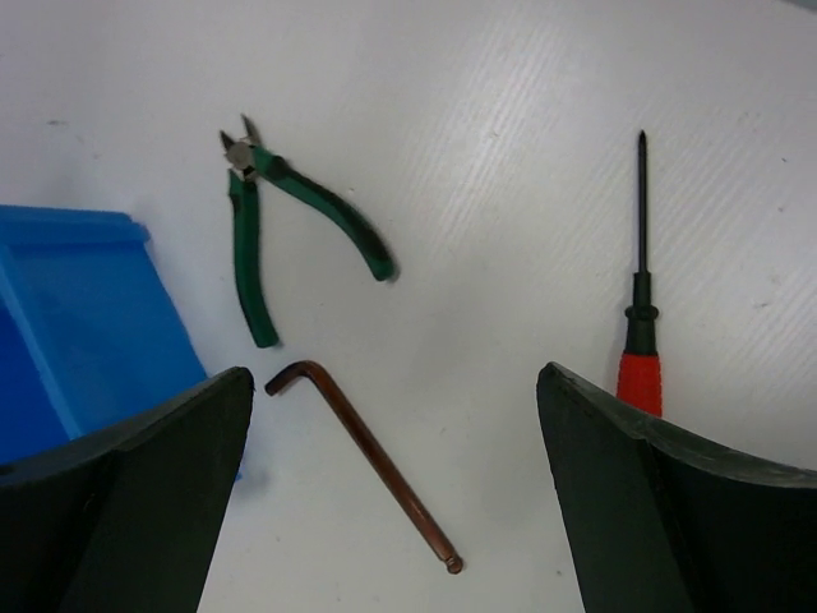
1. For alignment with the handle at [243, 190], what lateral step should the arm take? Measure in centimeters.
Left: 10.5 cm
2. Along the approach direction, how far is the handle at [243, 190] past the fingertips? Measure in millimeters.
193 mm
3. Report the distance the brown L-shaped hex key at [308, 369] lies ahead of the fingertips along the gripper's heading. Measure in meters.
0.109 m
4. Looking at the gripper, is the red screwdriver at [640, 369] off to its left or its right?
Right
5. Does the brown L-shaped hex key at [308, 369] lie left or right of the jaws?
Left
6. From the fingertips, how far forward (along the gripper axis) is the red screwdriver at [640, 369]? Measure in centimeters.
5.9 cm
